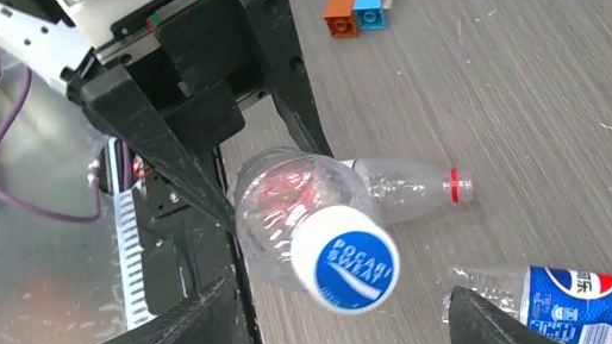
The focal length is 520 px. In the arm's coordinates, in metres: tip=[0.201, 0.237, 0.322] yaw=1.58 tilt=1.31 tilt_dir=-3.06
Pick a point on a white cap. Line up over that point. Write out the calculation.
White cap: pixel (344, 252)
Where the gripper would land: (341, 297)
Offset right in the image ~ 0.002 m
Offset up in the image ~ 0.011 m
Image right, in the arm's axes = (cos(yaw), sin(yaw)) = (cos(1.58), sin(1.58)) = (-0.009, 1.000)
Image up, in the arm's axes = (-sin(yaw), cos(yaw)) = (-1.000, -0.009)
Move = offset right * image right + offset up * image up = 0.002 * (-0.009, 1.000) + 0.011 * (-1.000, -0.009) = (-0.011, 0.002) m
Goal = tip + move = (0.201, 0.237) + (-0.011, 0.002) = (0.190, 0.239) m
Length of the move = sqrt((-0.011)**2 + 0.002**2) = 0.011 m
Lined up before the move (within 0.02 m)? 0.011 < 0.02, so yes
